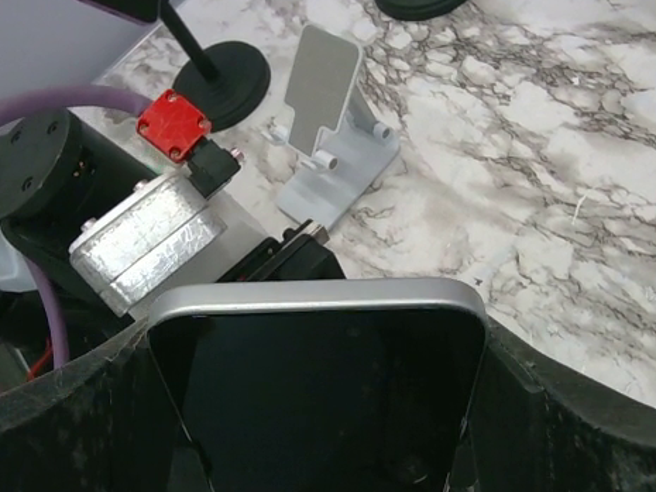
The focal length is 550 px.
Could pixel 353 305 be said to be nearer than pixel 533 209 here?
Yes

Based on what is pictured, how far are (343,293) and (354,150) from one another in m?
0.391

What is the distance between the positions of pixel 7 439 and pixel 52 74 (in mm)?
727

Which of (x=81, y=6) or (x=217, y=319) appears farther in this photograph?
(x=81, y=6)

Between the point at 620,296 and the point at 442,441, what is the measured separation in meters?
0.283

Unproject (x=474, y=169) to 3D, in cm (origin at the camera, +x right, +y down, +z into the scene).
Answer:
(12.0, -6.2, 45.0)

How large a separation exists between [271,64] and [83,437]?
0.545 m

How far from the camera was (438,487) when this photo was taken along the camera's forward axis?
0.161 metres

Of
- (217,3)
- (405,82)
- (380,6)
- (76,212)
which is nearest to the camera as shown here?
(76,212)

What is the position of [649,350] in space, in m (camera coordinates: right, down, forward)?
(0.208, 0.068, 0.349)

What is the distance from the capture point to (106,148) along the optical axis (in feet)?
0.774

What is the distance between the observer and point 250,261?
20.8 cm

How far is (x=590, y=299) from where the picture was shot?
0.375 m

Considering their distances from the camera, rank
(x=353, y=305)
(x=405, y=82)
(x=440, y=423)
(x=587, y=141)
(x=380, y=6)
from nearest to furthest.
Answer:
(x=353, y=305)
(x=440, y=423)
(x=587, y=141)
(x=405, y=82)
(x=380, y=6)

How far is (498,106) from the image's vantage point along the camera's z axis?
0.468 metres

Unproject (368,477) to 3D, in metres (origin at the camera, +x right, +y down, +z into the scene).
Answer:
(0.012, 0.066, 0.156)

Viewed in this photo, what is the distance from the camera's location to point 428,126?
1.586 ft

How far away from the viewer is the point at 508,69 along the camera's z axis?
0.481 m

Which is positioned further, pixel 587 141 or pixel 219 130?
pixel 219 130

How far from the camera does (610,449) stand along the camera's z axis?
0.201 feet

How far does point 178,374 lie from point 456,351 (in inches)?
2.35

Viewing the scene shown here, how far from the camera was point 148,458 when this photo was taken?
0.115 m

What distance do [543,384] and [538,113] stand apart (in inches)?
16.17
